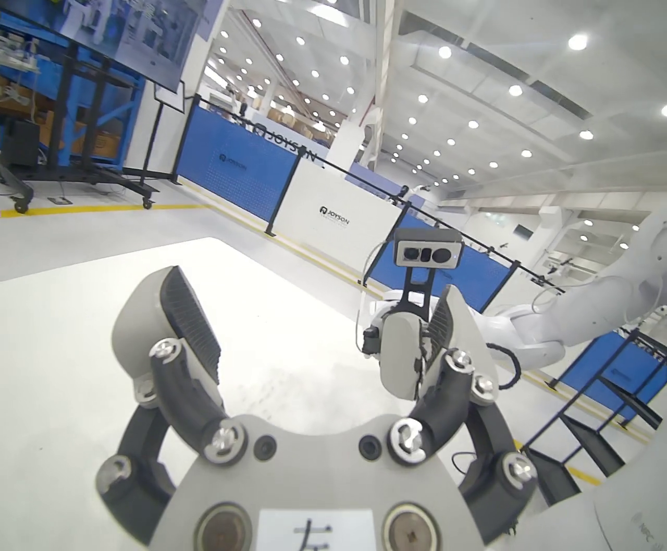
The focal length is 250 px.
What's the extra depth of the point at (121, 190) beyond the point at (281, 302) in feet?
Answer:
5.9
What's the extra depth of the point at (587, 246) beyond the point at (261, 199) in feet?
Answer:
4.9
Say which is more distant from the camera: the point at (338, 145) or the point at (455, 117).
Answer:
point at (338, 145)
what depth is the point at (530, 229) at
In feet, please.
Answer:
18.3
